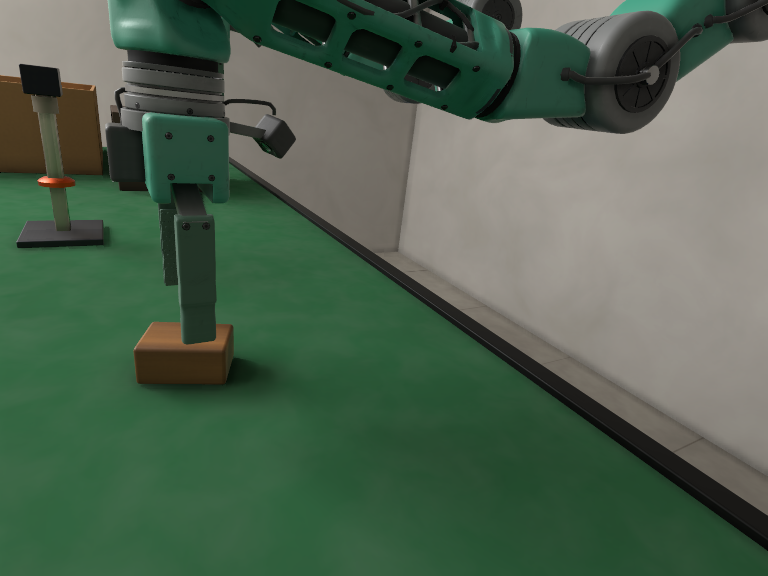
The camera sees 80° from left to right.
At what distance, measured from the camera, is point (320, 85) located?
2689 millimetres

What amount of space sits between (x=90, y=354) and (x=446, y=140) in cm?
267.5

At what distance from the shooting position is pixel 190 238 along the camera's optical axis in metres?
0.295

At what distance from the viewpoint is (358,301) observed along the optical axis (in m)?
0.581

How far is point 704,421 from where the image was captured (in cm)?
167.7

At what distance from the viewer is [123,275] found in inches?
22.52

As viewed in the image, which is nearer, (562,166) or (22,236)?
(22,236)

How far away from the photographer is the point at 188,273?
0.992 ft

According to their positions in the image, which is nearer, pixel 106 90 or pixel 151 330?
pixel 151 330

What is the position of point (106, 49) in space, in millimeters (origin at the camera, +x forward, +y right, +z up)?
(2147, -1304, 1120)

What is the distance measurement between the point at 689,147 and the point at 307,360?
1.772m

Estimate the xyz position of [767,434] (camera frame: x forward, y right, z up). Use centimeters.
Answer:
(151.3, 126.9, -48.5)

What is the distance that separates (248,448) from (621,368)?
6.482 ft

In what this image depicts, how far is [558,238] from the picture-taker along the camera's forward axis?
2162 mm

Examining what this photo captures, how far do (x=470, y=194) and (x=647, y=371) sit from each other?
1330 millimetres

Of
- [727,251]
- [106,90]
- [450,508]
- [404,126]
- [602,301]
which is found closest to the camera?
[450,508]

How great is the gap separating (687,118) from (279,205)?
1.515m

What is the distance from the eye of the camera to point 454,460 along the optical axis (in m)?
0.334

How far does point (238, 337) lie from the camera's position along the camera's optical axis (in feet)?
1.517

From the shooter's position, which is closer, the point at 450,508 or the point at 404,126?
the point at 450,508

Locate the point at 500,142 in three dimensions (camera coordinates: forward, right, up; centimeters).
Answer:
(242.8, 61.9, 77.3)

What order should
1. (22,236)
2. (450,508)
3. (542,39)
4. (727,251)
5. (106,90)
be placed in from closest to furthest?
1. (450,508)
2. (542,39)
3. (22,236)
4. (727,251)
5. (106,90)

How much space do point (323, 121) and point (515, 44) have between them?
2587mm
